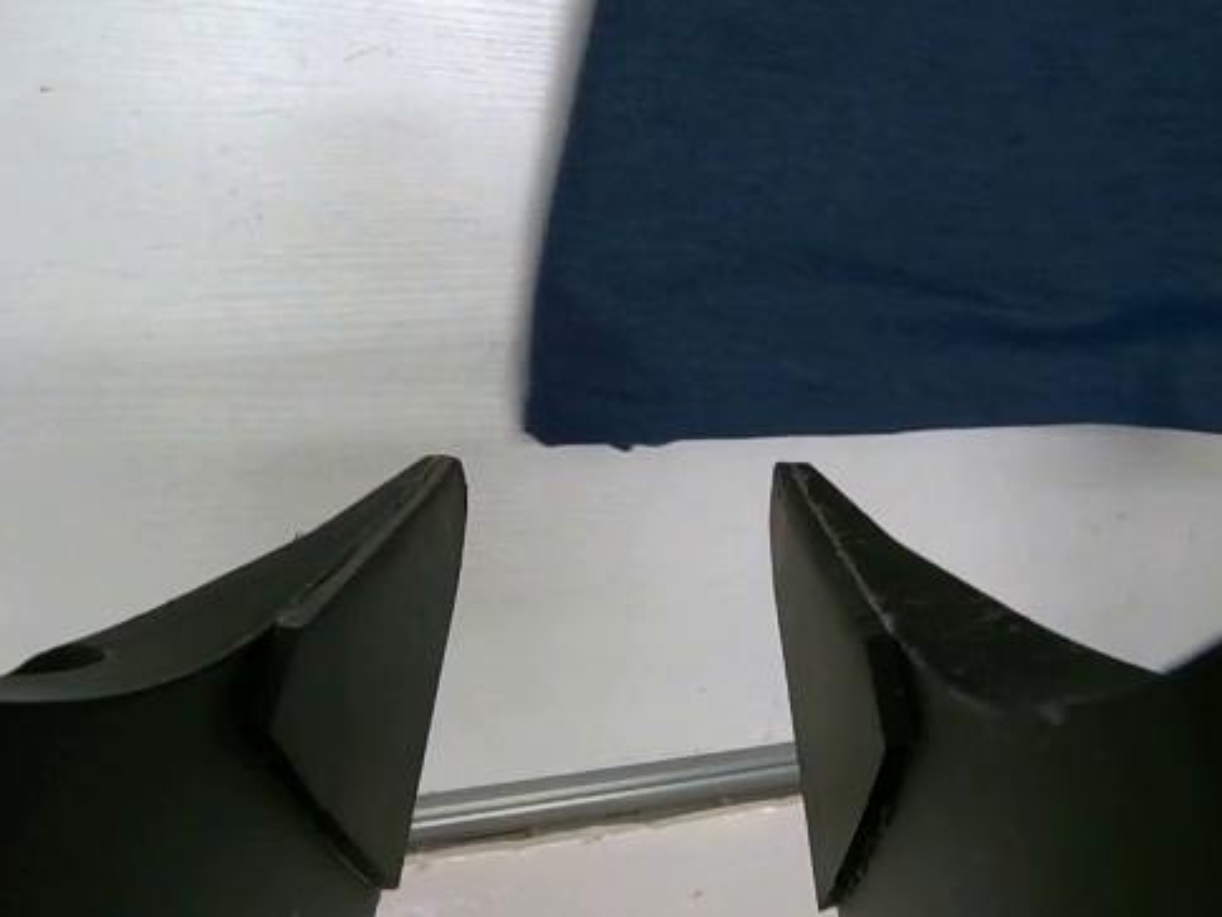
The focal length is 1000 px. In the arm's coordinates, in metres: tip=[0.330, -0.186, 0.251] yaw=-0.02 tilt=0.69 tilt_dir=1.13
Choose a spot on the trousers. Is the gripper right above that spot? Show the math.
Trousers: at (996, 188)
Where the gripper would land: (437, 258)
Gap right in the picture ~ 0.227 m
Gap up in the picture ~ 0.021 m
Picture right, in the arm's axes = (cos(yaw), sin(yaw)) = (cos(-0.02), sin(-0.02)) = (1.000, -0.020)
Picture up, in the arm's axes = (-sin(yaw), cos(yaw)) = (0.020, 1.000)
Move = gap right * picture right + gap up * picture up = 0.227 * (1.000, -0.020) + 0.021 * (0.020, 1.000) = (0.227, 0.016) m
New position = tip + move = (0.330, -0.186) + (0.227, 0.016) = (0.557, -0.170) m
Distance to move = sqrt(0.227**2 + 0.016**2) = 0.228 m
Lined up (within 0.02 m)? 0.228 >= 0.02, so no
